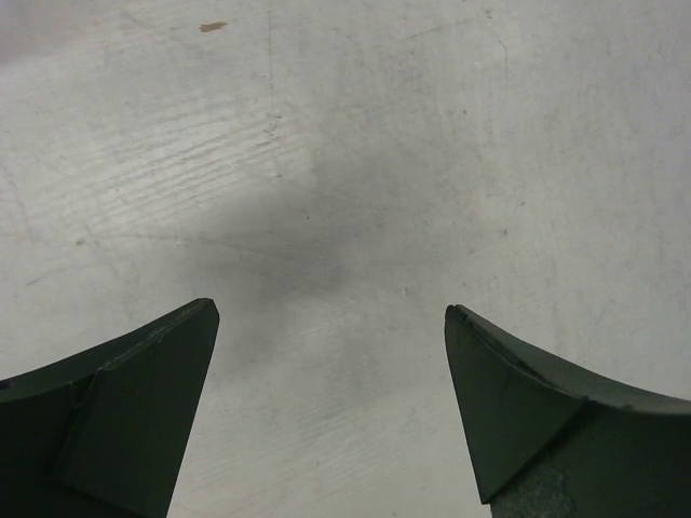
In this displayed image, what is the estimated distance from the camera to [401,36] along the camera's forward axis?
0.731 feet

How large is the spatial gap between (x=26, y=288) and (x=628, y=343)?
1.201 ft

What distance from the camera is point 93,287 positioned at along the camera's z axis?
213mm

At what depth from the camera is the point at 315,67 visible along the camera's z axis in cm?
21.7

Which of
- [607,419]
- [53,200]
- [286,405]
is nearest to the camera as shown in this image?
[607,419]

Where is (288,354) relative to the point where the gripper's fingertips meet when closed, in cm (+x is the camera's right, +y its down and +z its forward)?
(-2.6, 3.4, 9.1)

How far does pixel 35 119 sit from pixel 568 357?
333 millimetres

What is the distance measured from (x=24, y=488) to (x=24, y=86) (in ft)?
0.64

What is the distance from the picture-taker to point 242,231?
0.22 metres

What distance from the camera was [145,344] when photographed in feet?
0.33

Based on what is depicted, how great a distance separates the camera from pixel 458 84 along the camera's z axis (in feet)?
0.77

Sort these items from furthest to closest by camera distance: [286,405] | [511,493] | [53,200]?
1. [286,405]
2. [53,200]
3. [511,493]

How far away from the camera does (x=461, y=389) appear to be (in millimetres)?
129

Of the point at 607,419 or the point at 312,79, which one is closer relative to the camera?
the point at 607,419

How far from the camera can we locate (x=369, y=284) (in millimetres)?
243

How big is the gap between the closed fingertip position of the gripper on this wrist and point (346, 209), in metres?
0.10

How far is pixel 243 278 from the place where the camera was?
0.23 m

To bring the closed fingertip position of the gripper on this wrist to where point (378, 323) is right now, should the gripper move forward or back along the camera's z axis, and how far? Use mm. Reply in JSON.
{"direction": "forward", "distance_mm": 99}

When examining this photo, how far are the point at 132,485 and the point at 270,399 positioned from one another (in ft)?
0.50

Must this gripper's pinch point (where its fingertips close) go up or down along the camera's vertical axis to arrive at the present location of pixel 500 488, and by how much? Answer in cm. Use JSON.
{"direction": "down", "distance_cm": 3.4}

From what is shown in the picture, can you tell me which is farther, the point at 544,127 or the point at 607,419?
the point at 544,127

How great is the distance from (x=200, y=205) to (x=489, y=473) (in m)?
0.18

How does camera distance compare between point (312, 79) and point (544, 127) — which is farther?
point (544, 127)

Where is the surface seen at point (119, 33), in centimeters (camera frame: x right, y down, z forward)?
(-10.4, -10.7, 19.6)

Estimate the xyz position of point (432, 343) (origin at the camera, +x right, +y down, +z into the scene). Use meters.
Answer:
(0.054, 0.049, 0.258)

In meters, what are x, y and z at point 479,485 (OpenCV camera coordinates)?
(0.036, 0.059, 0.112)
